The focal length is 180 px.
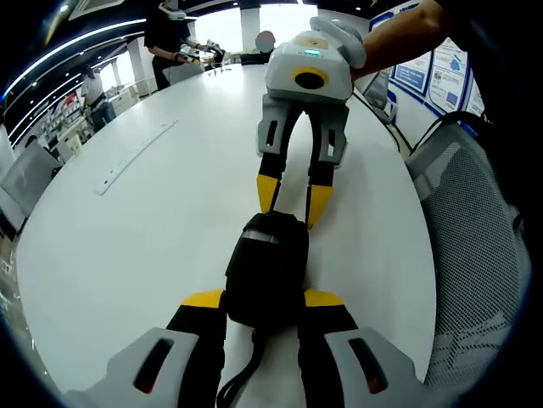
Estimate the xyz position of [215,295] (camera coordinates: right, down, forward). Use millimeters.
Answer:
(-32, 54, 96)

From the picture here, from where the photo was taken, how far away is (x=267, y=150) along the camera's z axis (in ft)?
0.550

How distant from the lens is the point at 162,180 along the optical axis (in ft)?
0.874

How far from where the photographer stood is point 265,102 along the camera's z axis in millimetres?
155

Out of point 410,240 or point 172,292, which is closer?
point 172,292

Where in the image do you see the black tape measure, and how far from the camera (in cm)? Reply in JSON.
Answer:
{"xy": [267, 272], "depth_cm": 9.0}

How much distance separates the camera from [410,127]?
1.770 metres

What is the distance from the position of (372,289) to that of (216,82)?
3.328 feet

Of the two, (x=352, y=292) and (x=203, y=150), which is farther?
(x=203, y=150)

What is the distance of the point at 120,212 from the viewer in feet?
0.738

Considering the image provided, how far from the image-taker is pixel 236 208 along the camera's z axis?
230 mm

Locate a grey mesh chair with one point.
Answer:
[475,239]

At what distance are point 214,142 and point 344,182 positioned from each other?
0.256m

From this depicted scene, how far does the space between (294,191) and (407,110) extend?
2.879 metres

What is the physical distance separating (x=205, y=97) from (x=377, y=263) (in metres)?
0.726

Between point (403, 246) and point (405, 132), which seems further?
point (405, 132)

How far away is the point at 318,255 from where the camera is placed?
0.185 m

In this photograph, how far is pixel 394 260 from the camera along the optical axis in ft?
0.581

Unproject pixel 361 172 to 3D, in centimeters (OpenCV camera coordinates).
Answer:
(15.9, -5.8, 27.3)
